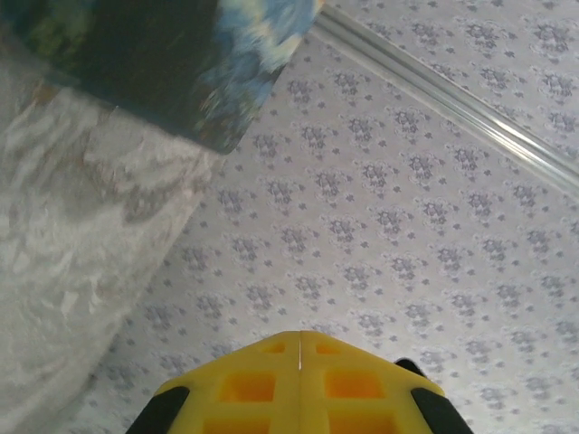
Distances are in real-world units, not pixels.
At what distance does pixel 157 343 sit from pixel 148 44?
24.37 inches

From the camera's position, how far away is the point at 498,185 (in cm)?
65.5

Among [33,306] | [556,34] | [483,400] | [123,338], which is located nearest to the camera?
[33,306]

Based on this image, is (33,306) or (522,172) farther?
(522,172)

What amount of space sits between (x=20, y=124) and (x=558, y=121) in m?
0.69

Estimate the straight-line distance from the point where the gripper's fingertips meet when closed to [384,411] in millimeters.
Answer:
38

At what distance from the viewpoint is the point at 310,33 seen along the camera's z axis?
641 mm

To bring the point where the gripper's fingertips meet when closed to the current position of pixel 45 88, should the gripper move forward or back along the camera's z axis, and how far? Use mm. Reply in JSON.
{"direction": "forward", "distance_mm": 63}

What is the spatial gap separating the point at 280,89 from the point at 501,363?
25.22 inches

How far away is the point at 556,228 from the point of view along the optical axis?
2.163 feet

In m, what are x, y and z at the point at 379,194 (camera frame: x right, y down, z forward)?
(0.154, -0.041, 0.640)

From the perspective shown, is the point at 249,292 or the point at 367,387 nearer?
the point at 367,387

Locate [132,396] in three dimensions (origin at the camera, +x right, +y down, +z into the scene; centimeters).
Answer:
(-27.5, 30.5, 59.9)

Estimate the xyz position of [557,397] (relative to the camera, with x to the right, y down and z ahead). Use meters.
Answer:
(0.487, 0.332, 0.649)

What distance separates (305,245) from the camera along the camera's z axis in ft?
2.06

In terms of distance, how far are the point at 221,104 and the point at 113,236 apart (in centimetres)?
22.8

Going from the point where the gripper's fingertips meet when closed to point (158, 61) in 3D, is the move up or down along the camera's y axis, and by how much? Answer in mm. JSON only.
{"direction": "up", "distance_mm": 73}

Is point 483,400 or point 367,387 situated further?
point 483,400

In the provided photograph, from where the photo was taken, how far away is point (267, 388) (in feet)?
0.23

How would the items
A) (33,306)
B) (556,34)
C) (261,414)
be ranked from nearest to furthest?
(261,414)
(33,306)
(556,34)

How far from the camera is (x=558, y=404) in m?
0.65

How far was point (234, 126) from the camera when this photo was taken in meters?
0.18

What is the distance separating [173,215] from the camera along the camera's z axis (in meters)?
0.46

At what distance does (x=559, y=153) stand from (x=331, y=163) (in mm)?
406

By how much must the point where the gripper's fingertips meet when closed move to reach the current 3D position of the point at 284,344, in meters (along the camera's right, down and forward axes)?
(-0.003, -0.006, -0.012)

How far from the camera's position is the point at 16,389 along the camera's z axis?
0.31 metres

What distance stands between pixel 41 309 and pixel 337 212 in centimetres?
46.3
